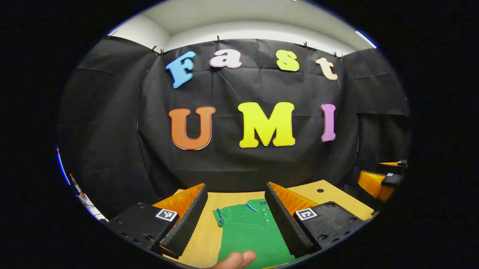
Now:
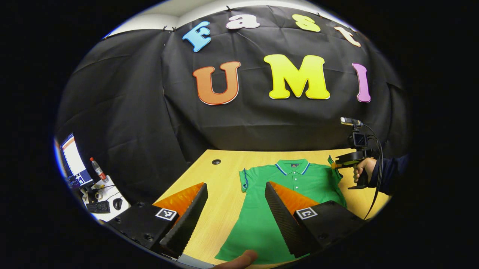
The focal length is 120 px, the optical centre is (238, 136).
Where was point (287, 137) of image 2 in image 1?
[255, 180]
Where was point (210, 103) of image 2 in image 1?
[183, 147]
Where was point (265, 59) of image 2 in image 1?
[238, 107]
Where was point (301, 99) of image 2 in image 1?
[268, 148]
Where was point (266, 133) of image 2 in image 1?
[235, 178]
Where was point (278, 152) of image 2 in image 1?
[248, 193]
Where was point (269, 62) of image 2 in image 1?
[242, 111]
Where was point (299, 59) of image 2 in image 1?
[271, 108]
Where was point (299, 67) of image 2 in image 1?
[269, 115]
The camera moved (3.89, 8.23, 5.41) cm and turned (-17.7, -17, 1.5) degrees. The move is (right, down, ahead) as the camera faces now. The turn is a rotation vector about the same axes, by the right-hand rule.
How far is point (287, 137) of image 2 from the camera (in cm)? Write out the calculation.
Match in image 1: (255, 180)
Lens distortion: too large to triangulate
Estimated depth ~ 64.2 cm
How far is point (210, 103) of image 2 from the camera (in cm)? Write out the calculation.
Match in image 1: (183, 147)
Lens distortion: too large to triangulate
Estimated depth ~ 67.0 cm
